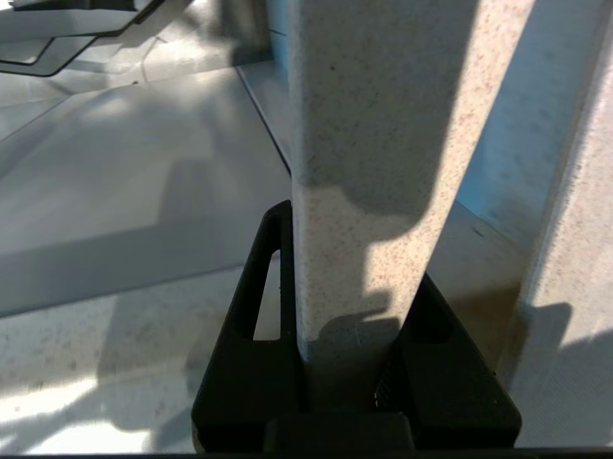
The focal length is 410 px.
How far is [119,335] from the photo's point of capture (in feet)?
0.415

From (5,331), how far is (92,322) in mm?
30

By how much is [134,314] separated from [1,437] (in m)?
0.048

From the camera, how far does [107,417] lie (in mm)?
118

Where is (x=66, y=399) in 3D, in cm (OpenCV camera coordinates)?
(-6.8, 4.9, 11.3)

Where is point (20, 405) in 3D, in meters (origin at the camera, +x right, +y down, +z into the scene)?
(-0.081, 0.050, 0.112)

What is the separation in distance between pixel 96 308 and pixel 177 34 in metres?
0.819

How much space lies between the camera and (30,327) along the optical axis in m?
0.132

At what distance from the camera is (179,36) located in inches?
32.07

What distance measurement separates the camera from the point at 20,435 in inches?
4.45

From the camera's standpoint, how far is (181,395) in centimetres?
12.0

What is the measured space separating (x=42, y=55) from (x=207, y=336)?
27.35 inches

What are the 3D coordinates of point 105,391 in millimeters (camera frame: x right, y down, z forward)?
(-58, 47, 115)

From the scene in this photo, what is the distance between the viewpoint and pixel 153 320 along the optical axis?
0.130m

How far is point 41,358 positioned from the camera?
0.122 m

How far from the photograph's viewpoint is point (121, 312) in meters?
0.135
